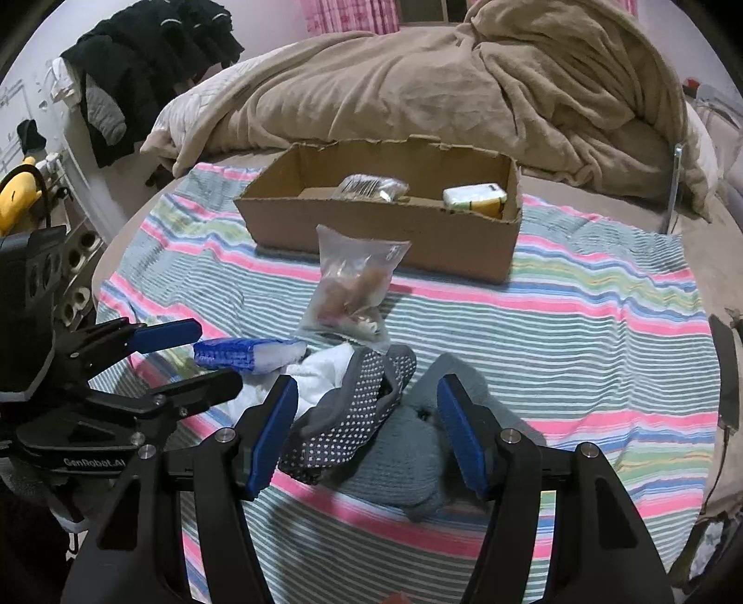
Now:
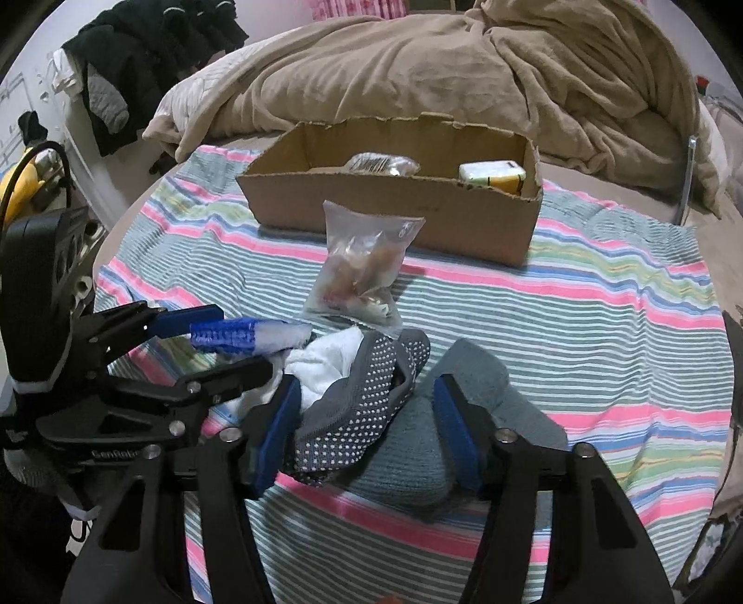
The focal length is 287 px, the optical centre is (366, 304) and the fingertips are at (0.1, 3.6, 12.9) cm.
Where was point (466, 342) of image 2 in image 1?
[450, 356]
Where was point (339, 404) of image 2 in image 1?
[332, 409]
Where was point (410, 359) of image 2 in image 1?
[397, 372]
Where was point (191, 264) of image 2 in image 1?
[192, 282]
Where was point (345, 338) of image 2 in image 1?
[337, 353]
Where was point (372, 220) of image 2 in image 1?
[362, 244]
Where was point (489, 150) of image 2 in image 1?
[474, 171]
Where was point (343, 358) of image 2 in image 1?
[335, 371]
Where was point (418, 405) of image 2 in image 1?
[404, 414]
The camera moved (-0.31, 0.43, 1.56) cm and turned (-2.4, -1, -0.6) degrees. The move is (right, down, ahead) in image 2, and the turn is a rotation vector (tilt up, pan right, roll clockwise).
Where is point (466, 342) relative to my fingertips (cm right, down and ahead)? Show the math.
Same point in image 1: (450, 356)
Lens distortion: too large to triangulate
Depth by eye ≈ 16.3 cm
Right of the camera ≈ 6.0 cm
Down from the camera ≈ 2.3 cm
From the fingertips = (right, down, depth) - fingertips = (6.0, 2.3, 16.3) - (0.1, 3.6, 12.9) = (5.9, -1.3, 3.4) cm
If I closed now, would that point be between the fingertips? no
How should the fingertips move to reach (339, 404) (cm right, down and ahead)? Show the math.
Same point in image 1: (332, 409)
Lens distortion: small
Without the rotation = (332, 409) rotated by (2.4, 1, 0.6) degrees = (336, 395)
Shift in y = 395 - 404 = -9 px, too small to triangulate
Depth by eye ≈ 11.7 cm
Right of the camera ≈ -1.2 cm
Down from the camera ≈ 4.2 cm
From the fingertips = (right, down, depth) - fingertips = (-1.2, 4.2, 11.7) - (0.1, 3.6, 12.9) = (-1.3, 0.6, -1.2) cm
If I closed now, would that point be between the fingertips? yes
